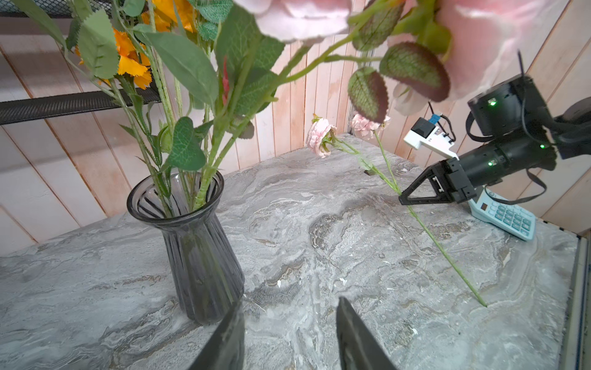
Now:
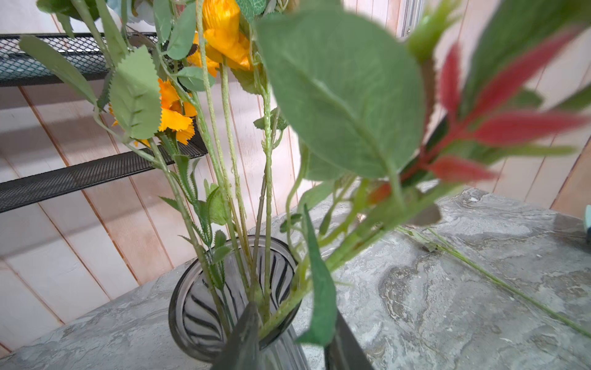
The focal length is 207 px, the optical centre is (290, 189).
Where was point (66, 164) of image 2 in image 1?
[29, 96]
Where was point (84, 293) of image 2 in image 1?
[55, 218]
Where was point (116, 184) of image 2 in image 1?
[81, 121]
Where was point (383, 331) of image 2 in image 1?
[304, 254]
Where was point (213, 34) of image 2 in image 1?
[160, 1]
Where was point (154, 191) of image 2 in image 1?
[118, 133]
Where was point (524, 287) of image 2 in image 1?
[413, 232]
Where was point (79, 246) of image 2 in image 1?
[48, 175]
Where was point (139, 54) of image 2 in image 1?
[99, 14]
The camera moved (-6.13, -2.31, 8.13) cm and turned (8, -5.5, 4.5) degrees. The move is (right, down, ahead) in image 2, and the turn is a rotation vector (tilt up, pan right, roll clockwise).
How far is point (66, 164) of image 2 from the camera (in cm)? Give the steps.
Match in image 1: (29, 96)
Lens distortion: small
With the camera's turn undone = (29, 96) rotated by (-8, 5.5, -4.5) degrees = (80, 153)
Shift in x = 80 - 66 = 14 px
Pixels from centre = 80 - 290 = -210 px
Depth = (focal length * move right - pixels from centre * move ahead) / shift = (207 * (-6.13) - (-210) * 8.13) / 14 = (-1268.91 - (-1707.3)) / 14 = 438.39 / 14 = 31.3 cm
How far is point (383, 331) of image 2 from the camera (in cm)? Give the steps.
Match in image 1: (304, 254)
Lens distortion: small, but non-square pixels can throw off triangulation
Depth by eye ≈ 31.2 cm
